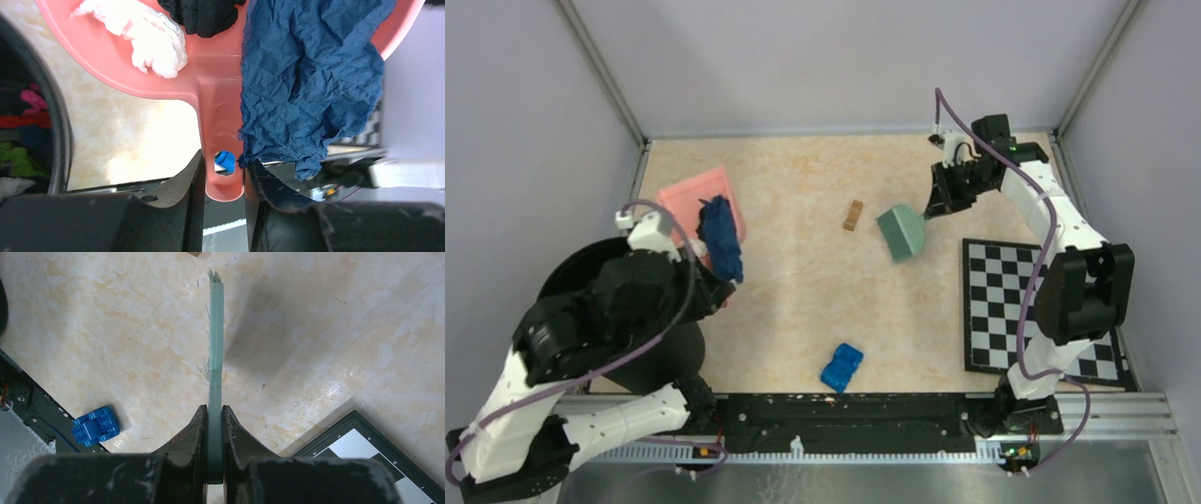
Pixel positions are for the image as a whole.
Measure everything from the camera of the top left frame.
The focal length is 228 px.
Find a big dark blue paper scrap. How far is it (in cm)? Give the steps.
Position in the image: (304, 79)
Edges: (242, 86), (381, 91)
Span in the image = √((381 - 242)² + (91 - 86)²) = 139 px
Physical span ≈ 5.3 cm
Distance from the camera = focal length · physical span / span in the image = 228 · 5.3 / 139 = 8.7 cm
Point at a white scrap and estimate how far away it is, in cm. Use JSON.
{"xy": [152, 37], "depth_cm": 9.9}
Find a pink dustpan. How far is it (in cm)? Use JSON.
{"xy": [210, 79], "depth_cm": 11.0}
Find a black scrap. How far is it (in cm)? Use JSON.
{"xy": [202, 13], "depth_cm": 9.5}
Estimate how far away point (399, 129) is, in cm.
75.1
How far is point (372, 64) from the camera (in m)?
0.081
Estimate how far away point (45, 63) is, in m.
0.351
